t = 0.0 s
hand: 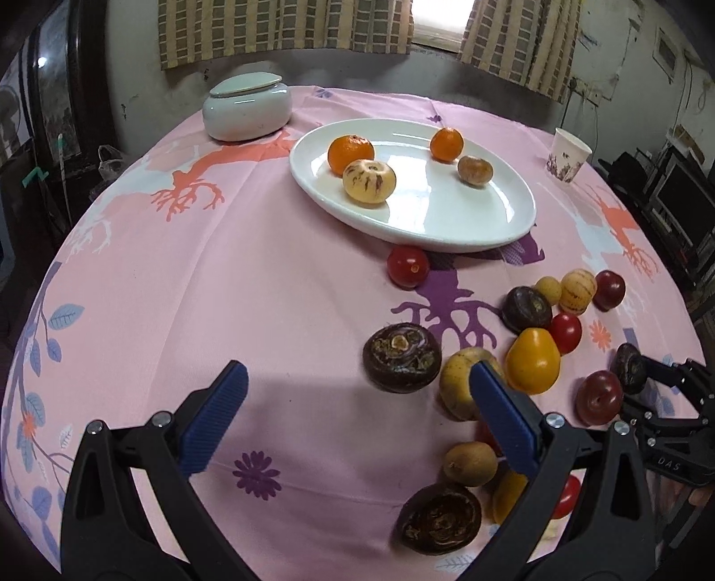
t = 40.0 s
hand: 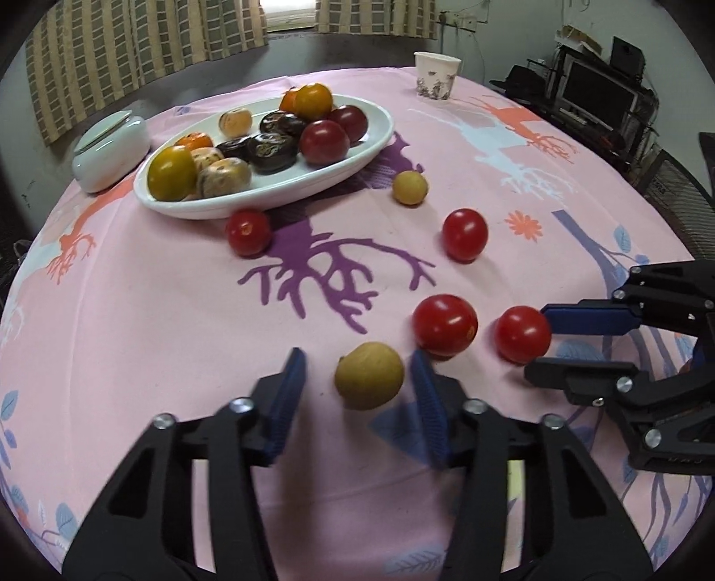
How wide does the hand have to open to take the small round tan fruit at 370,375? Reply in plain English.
The true width of the small round tan fruit at 370,375 is 2.9 centimetres.

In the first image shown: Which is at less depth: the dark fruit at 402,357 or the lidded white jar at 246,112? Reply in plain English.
The dark fruit at 402,357 and the lidded white jar at 246,112 differ in depth, and the closer of them is the dark fruit.

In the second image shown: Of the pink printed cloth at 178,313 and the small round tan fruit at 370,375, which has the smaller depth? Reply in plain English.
Of the pink printed cloth at 178,313 and the small round tan fruit at 370,375, the shallower in depth is the small round tan fruit.

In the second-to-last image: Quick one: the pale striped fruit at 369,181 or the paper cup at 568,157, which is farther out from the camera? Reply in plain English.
Looking at the paper cup at 568,157 and the pale striped fruit at 369,181, the one further back is the paper cup.

